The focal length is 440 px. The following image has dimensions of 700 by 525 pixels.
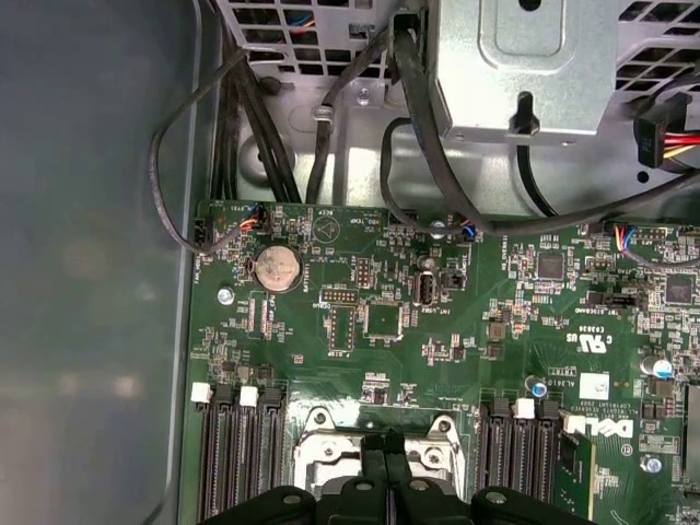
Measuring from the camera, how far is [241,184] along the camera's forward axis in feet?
0.710

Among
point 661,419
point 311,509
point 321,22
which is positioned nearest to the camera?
point 311,509

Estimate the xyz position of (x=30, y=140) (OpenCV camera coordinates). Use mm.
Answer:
(-76, -31, 102)

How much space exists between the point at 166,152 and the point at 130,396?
0.094m

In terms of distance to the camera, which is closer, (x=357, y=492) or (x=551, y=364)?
(x=357, y=492)

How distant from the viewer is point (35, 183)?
0.343 ft

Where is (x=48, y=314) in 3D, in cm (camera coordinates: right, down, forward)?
(-7.8, 1.2, 11.2)

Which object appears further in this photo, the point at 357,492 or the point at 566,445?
the point at 566,445

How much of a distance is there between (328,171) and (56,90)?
122 millimetres

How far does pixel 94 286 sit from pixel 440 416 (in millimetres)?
146

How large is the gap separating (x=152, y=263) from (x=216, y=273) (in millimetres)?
35

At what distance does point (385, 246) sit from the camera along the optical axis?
7.77 inches

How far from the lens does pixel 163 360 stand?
0.181 metres

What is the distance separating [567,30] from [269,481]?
0.201 metres

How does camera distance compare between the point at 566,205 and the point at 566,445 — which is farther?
the point at 566,205

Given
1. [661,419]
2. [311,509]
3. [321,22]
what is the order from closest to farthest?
1. [311,509]
2. [321,22]
3. [661,419]

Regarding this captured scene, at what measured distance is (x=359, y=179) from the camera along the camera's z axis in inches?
8.35

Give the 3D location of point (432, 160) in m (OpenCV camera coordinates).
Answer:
(0.026, -0.033, 0.133)

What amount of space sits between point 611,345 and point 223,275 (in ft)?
0.587

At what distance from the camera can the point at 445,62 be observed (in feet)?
0.380

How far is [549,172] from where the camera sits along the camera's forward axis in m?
0.209

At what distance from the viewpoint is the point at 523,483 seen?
0.190 meters

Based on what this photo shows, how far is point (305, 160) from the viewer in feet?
0.710
